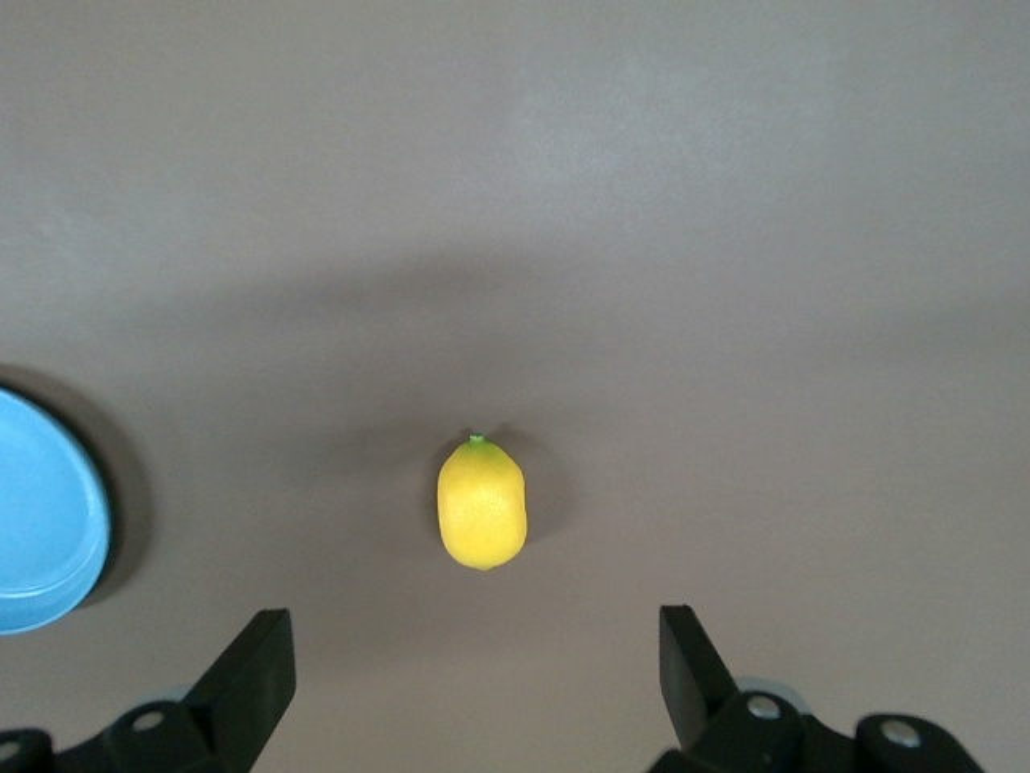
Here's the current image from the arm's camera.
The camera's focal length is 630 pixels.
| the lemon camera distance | 40 cm |
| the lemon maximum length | 9 cm |
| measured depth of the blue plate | 45 cm |
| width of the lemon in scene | 6 cm |
